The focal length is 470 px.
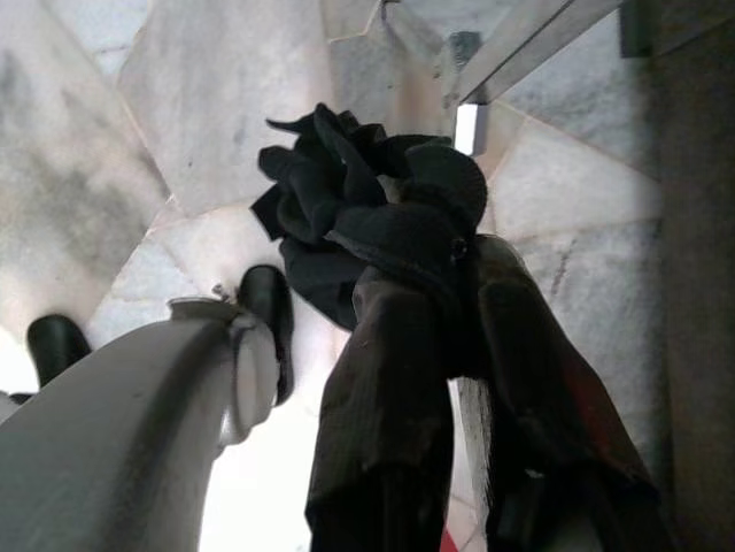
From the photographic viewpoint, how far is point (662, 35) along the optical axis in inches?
22.01

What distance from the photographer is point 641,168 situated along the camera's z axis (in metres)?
0.685

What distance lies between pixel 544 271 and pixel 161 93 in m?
0.595

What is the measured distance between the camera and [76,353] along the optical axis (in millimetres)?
626

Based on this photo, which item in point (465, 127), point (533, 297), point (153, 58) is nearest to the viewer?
point (533, 297)

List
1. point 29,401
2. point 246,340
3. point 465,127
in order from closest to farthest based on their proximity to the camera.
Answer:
point 29,401 → point 465,127 → point 246,340

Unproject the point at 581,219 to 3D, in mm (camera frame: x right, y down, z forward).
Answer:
(316, -76, 686)

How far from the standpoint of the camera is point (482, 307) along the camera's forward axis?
6.7cm

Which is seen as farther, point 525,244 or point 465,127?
point 525,244

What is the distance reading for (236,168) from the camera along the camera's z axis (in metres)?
0.637

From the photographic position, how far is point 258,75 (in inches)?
24.63

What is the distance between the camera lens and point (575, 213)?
68.5cm

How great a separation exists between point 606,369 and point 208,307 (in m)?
0.630

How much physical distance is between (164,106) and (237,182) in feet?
0.449

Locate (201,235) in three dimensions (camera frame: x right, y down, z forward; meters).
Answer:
(-0.230, -0.049, 0.643)

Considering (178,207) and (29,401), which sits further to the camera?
(178,207)

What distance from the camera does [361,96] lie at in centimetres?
63.7

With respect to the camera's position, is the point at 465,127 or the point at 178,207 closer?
the point at 465,127

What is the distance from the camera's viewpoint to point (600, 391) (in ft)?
0.213

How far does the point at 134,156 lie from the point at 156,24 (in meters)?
0.175

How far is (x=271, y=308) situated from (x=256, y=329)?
203 millimetres

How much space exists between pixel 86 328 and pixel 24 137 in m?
0.266

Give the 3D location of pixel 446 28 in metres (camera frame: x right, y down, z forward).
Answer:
(0.107, -0.331, 0.635)
